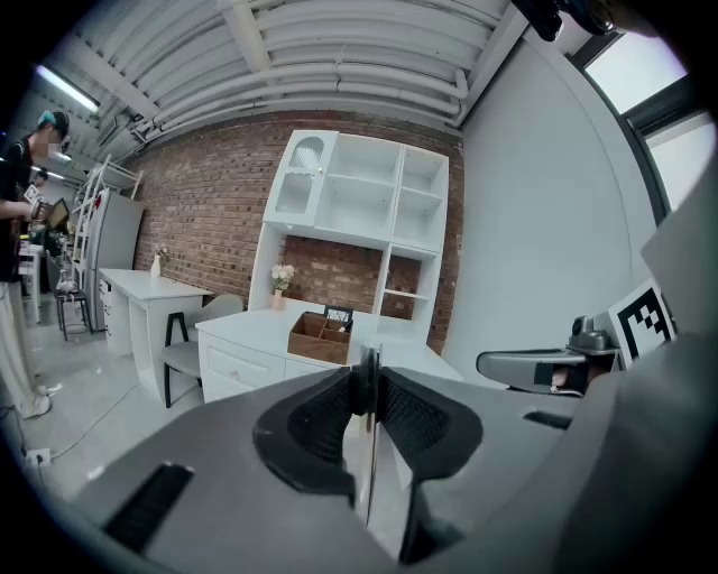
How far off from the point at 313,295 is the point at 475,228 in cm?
125.3

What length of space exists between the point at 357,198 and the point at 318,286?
2.165 feet

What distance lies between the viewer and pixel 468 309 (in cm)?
101.5

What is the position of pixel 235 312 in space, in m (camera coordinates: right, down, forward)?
(-0.861, 0.182, 1.001)

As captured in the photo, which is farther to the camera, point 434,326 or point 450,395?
point 434,326

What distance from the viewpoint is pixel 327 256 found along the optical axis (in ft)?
3.79

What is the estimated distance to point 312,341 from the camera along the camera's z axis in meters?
0.50

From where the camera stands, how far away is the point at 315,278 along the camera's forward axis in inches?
45.58

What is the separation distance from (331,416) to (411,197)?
109.2cm

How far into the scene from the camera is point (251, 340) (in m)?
0.53

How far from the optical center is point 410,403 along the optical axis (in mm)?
71

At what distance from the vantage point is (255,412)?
0.05m

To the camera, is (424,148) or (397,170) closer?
(397,170)

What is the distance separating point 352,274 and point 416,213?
24.33 inches

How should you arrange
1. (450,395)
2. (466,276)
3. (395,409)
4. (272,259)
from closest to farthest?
1. (450,395)
2. (395,409)
3. (272,259)
4. (466,276)

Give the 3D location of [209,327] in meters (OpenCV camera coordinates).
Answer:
(-0.574, 0.160, 0.507)

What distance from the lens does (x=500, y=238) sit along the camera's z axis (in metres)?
0.81

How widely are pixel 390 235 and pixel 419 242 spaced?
6.15 inches

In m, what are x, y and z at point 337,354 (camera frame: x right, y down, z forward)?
(-0.073, 0.215, 0.502)

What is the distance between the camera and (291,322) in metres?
0.84

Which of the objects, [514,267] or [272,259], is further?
[272,259]

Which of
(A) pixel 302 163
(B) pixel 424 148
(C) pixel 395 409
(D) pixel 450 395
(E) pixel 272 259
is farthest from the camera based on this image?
(B) pixel 424 148

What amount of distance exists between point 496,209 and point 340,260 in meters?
1.08
